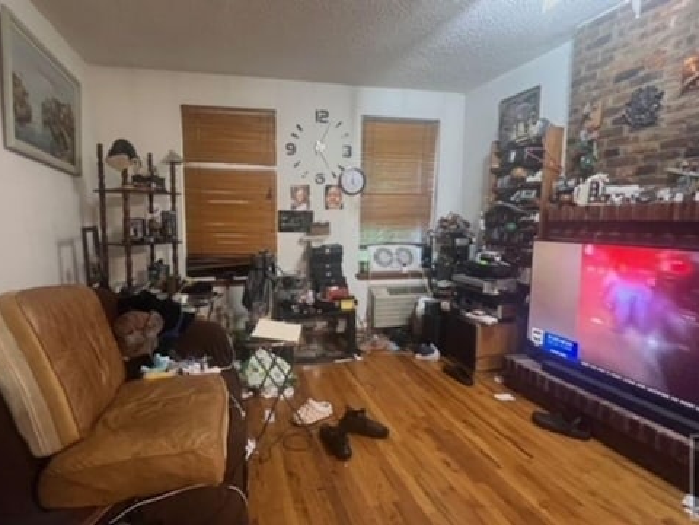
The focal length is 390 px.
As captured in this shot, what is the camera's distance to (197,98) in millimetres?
3494

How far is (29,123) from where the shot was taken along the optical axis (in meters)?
2.01

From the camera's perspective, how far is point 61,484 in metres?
1.11

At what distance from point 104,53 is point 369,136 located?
2482 millimetres

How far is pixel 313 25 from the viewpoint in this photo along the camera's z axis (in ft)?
8.75

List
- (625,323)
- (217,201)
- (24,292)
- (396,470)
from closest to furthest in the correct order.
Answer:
1. (24,292)
2. (396,470)
3. (625,323)
4. (217,201)

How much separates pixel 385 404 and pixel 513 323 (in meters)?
1.37

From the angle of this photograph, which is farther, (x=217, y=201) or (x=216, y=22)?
(x=217, y=201)

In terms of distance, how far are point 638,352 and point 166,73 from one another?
4035 mm

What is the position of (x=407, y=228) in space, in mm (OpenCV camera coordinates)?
(594, -371, 4360)

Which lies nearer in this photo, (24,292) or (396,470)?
(24,292)

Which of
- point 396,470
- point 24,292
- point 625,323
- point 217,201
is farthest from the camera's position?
point 217,201

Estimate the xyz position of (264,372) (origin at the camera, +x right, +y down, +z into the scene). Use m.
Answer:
(-0.65, 0.83, 2.91)

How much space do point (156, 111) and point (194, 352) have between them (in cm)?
240

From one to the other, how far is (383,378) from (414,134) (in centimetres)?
256

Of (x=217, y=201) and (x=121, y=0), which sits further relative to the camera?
(x=217, y=201)

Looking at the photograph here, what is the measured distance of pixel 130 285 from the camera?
108 inches

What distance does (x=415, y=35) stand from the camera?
2.91 metres

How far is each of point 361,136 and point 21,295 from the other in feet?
11.1

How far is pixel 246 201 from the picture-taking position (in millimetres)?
3757

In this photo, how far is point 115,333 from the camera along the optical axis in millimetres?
1906

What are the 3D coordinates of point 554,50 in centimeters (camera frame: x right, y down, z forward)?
(157, -166, 328)

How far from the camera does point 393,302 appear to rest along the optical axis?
4136 mm
